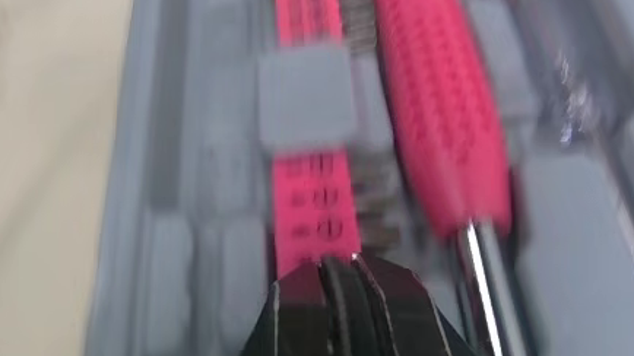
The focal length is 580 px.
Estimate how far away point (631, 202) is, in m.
0.109
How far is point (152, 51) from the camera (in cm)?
14.1
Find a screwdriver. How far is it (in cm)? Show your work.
Position in the image: (447, 126)
Opposite edges: (417, 197), (507, 177)
Span in pixels = sqrt((507 - 417)**2 + (197 - 177)**2) = 92 px
Real span ~ 1.8 cm
Distance = focal length * real span / span in pixels = 580 * 1.8 / 92 = 11.3 cm
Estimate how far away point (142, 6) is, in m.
0.149
